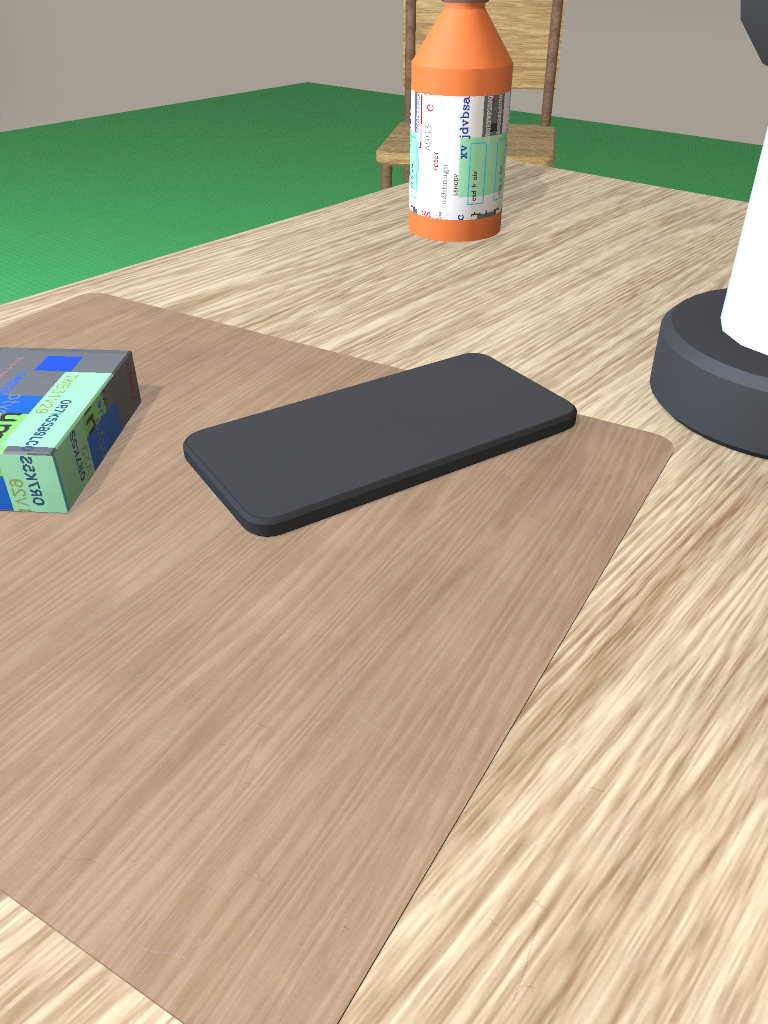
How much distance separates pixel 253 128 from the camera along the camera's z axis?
4.574m

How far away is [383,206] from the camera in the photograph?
652mm

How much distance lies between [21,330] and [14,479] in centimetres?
18.5

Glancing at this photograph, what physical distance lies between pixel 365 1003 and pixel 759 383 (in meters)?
0.266

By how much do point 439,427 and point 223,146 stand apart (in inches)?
171.30

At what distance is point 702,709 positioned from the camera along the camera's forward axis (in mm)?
231

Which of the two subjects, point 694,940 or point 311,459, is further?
point 311,459

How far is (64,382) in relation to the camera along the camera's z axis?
1.109 feet

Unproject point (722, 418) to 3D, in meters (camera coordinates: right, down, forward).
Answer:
(0.140, -0.039, 0.340)

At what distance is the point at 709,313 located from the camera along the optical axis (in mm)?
378

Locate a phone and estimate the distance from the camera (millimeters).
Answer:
(371, 440), 335 millimeters

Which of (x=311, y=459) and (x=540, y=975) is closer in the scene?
(x=540, y=975)

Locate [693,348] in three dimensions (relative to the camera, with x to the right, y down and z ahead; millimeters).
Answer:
(131, -69, 347)

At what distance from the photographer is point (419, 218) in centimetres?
58.2

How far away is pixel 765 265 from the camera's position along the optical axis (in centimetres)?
32.8

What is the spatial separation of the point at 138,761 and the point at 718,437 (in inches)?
10.27

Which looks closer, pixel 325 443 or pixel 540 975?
pixel 540 975

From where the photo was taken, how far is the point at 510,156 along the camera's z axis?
1966 mm
